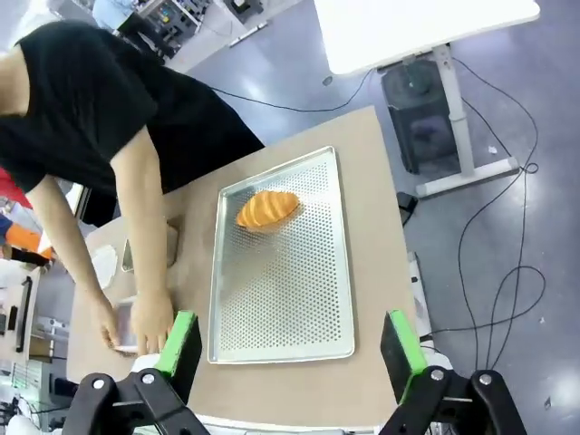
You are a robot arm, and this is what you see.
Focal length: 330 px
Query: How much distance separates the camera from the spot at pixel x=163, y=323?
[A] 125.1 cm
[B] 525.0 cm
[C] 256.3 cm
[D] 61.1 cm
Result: [D]
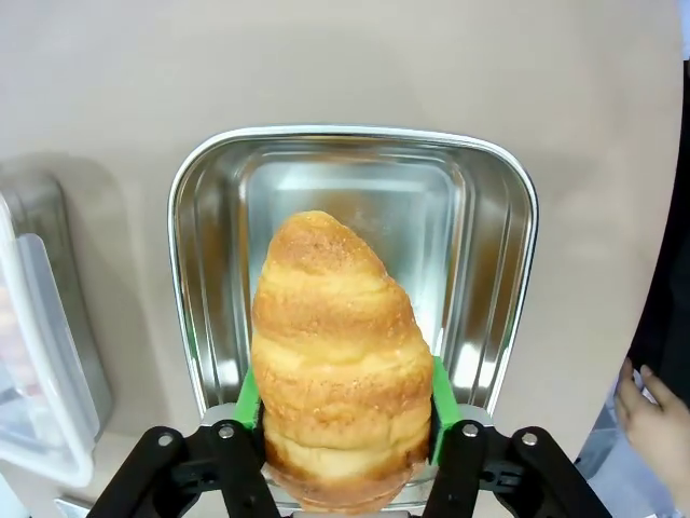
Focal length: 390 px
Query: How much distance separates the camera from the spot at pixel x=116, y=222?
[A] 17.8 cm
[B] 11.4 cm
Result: [A]
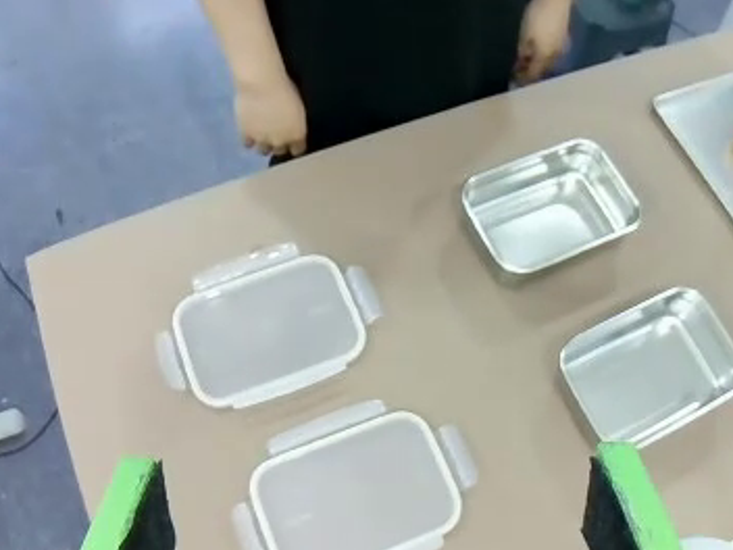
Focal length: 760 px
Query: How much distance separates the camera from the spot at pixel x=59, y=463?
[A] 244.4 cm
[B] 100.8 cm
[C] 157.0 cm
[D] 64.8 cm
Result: [C]
